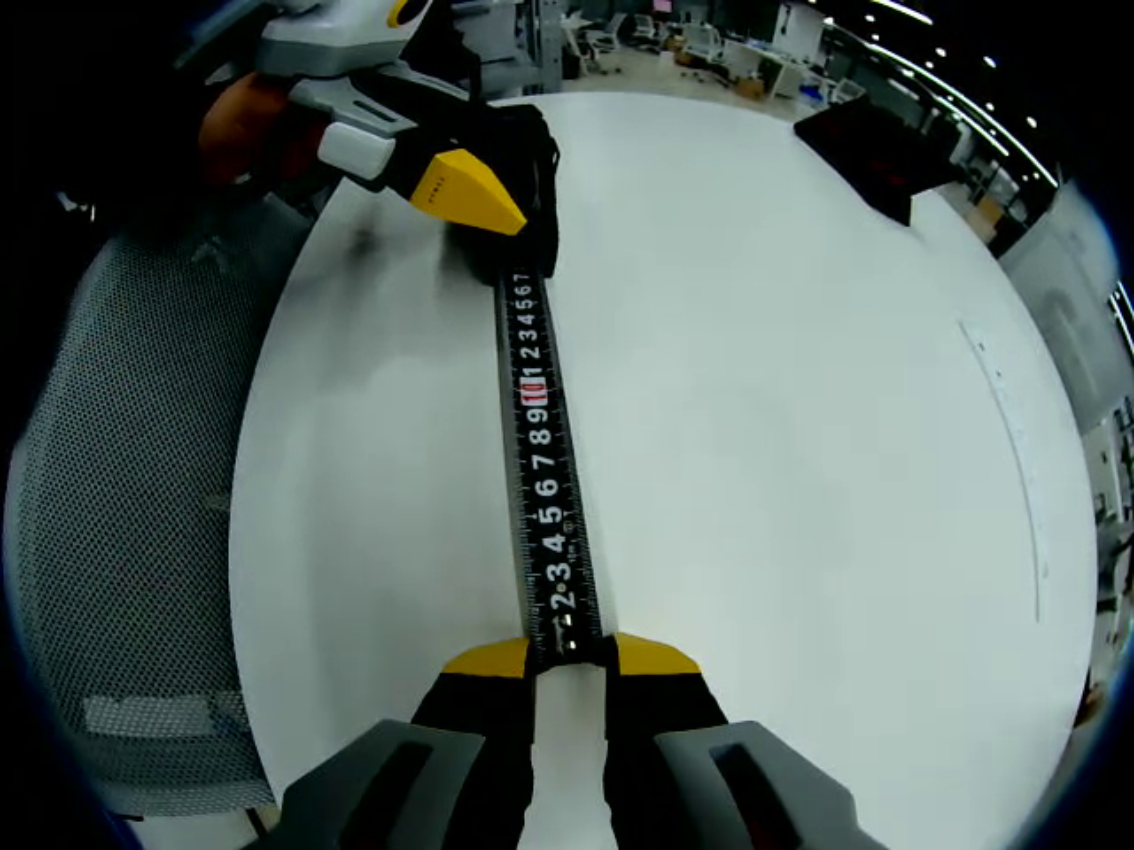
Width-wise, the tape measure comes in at 23 mm.
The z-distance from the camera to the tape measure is 117 mm.
